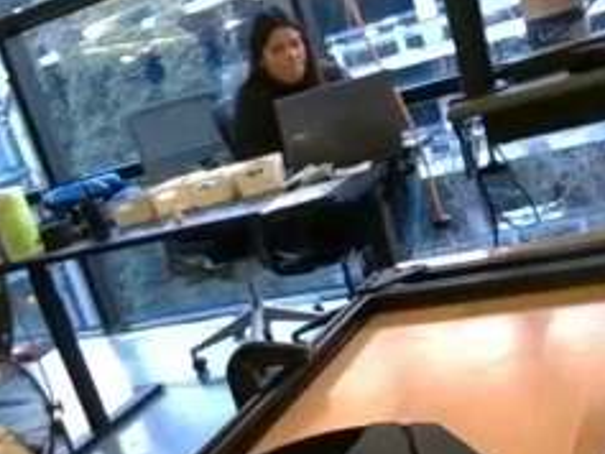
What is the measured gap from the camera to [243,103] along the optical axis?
9.149 ft

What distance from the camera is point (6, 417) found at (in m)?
2.655

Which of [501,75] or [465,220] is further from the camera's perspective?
[465,220]

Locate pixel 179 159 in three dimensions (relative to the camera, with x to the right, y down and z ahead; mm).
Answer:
(-481, -259, 3347)

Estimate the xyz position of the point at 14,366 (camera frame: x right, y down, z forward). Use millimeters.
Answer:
(-970, 473, 2779)

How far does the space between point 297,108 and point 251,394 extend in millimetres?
1832

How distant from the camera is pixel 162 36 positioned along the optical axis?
3.826 meters

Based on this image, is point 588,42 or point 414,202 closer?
point 588,42

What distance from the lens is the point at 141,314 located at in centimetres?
403.7

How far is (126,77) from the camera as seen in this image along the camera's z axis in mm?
3936

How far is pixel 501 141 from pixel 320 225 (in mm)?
1427

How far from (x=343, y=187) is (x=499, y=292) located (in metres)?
1.357

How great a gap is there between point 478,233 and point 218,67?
1452 millimetres

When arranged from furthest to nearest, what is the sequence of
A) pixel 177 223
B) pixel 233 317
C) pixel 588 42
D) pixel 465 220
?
pixel 233 317 → pixel 465 220 → pixel 177 223 → pixel 588 42

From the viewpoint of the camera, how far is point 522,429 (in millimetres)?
529

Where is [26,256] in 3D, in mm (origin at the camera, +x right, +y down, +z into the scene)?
(-863, 98, 2629)

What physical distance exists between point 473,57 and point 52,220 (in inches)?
76.00

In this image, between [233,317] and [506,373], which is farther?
[233,317]

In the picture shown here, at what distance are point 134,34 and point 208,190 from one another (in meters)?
1.655

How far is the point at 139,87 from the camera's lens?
3925mm

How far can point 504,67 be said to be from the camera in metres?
1.194

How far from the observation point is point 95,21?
3.923 m

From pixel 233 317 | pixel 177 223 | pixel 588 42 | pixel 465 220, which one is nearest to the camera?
pixel 588 42
